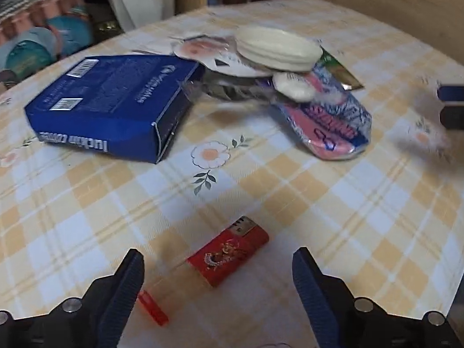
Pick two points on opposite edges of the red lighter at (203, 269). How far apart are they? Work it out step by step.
True size ~ 2.3 cm
Opposite edges: (193, 254), (216, 286)
Size in the image = sqrt((216 - 193)**2 + (286 - 254)**2) = 39 px
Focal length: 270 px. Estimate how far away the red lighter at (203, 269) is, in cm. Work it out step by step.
Depth = focal length * true size / size in the image = 270 * 2.3 / 39 = 15.9 cm
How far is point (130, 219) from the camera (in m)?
0.180
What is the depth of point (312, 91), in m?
0.211
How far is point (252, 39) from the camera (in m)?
0.237
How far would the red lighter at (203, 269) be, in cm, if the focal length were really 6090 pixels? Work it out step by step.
Depth = focal length * true size / size in the image = 6090 * 2.3 / 39 = 359.2 cm
